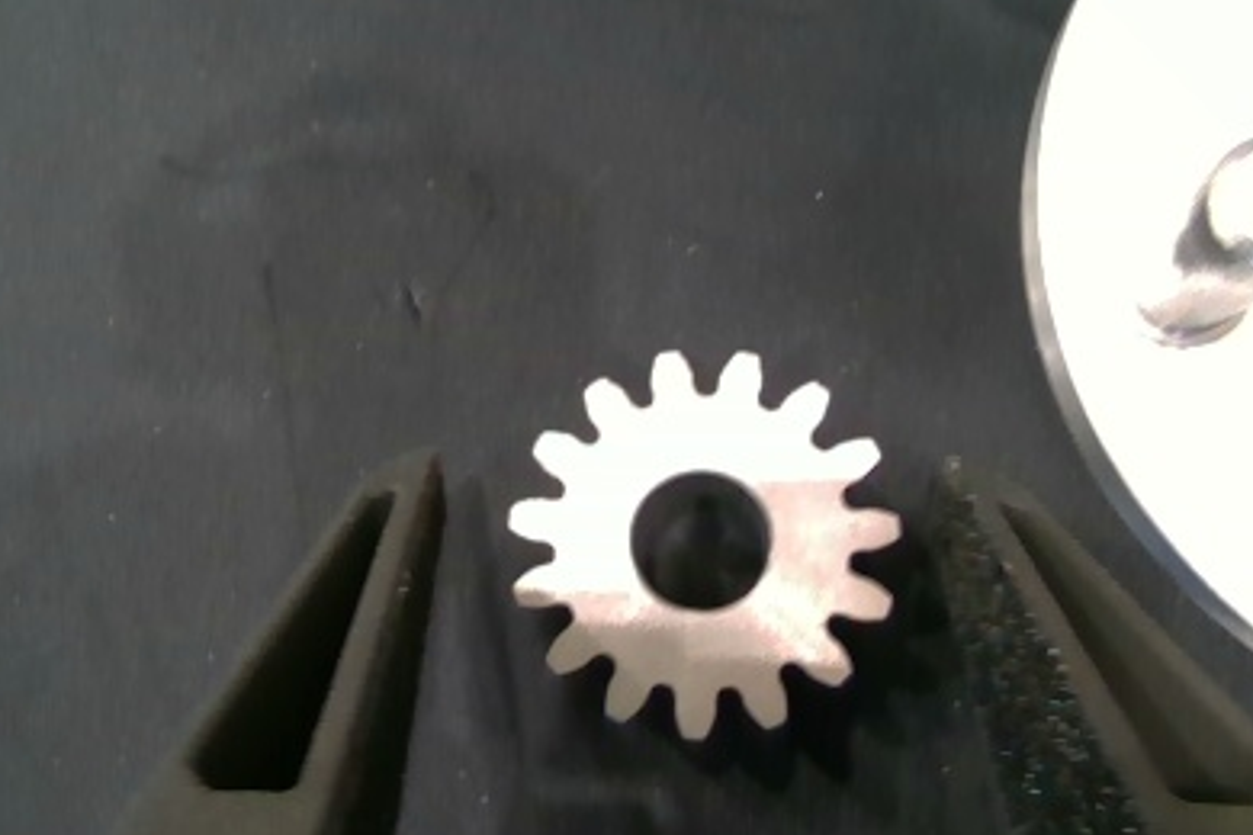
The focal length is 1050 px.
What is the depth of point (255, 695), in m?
0.085
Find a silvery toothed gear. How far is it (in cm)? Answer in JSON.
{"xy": [734, 441], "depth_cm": 11.8}
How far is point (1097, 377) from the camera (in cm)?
12.6
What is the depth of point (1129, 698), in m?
0.089
